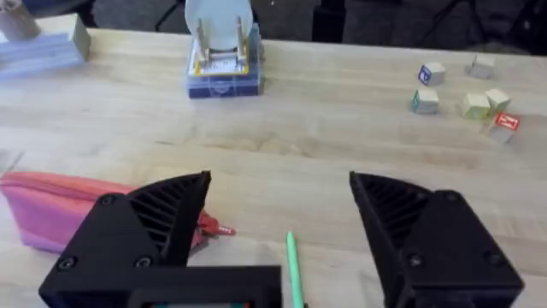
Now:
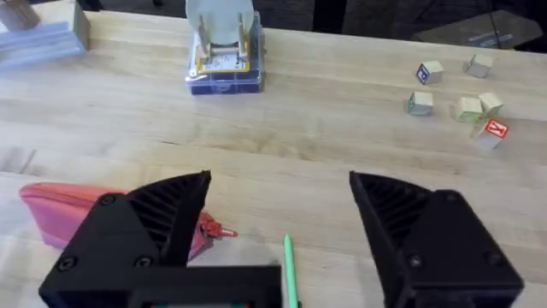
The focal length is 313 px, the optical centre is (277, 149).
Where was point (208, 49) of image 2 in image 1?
[206, 53]
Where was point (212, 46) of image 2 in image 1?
[211, 51]
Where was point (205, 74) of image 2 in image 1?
[203, 76]
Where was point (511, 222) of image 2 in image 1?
[536, 216]
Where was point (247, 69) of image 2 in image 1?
[246, 72]
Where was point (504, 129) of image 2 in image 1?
[515, 122]
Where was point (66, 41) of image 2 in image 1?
[65, 52]
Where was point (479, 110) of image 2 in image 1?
[486, 105]
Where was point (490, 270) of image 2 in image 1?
on the gripper
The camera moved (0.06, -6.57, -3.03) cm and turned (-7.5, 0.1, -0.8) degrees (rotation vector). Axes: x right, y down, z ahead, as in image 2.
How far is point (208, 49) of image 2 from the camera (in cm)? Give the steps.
In image 1: (206, 53)
Lens distortion: small
Without the rotation = (206, 53) rotated by (7.5, -0.1, 0.8) degrees = (203, 5)
Shift in y = 5 - 49 = -44 px
Pixels from centre = 5 - 149 = -144 px
Depth = (focal length * move down - pixels from centre * move ahead) / shift = (313 * (-6.57) - (-144) * (-3.03)) / (-44) = (-2056.41 - 436.32) / (-44) = -2492.73 / (-44) = 56.7 cm
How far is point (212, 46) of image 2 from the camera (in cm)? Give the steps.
In image 1: (211, 51)
Lens distortion: small
Without the rotation = (211, 51) rotated by (7.5, -0.1, 0.8) degrees = (209, 3)
Shift in y = 3 - 46 = -43 px
Pixels from centre = 3 - 149 = -146 px
Depth = (focal length * move down - pixels from centre * move ahead) / shift = (313 * (-6.57) - (-146) * (-3.03)) / (-43) = (-2056.41 - 442.38) / (-43) = -2498.79 / (-43) = 58.1 cm
